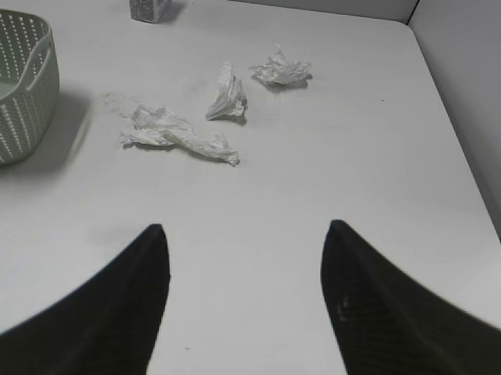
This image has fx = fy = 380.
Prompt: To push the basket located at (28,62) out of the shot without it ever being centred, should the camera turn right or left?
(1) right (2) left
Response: (1)

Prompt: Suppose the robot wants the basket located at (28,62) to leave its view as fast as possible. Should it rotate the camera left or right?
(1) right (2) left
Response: (1)

